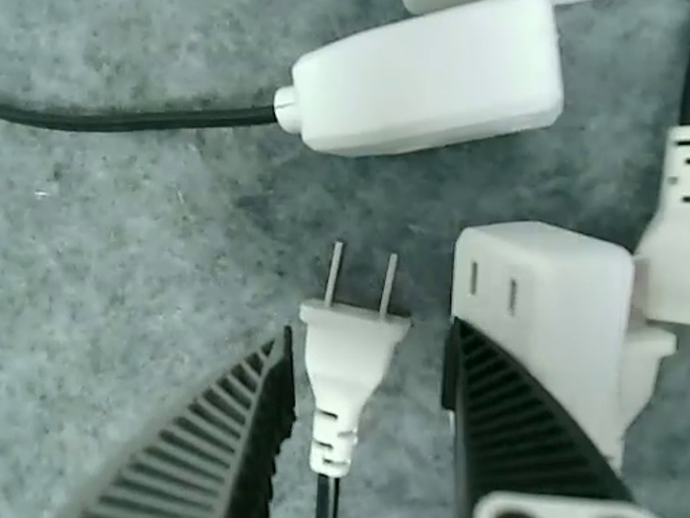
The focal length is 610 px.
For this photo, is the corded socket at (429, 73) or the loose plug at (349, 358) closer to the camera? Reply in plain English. The corded socket sits closer.
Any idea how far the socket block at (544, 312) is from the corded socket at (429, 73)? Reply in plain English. About 1.8 inches apart.
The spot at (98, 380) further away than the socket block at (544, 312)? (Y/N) Y.
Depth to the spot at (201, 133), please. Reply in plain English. It's roughly 5.9 inches from the lens.
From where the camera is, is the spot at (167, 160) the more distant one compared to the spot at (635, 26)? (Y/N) Y.
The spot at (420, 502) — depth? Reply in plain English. Roughly 5.8 inches.
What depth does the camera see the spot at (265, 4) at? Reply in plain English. The depth is 5.7 inches.
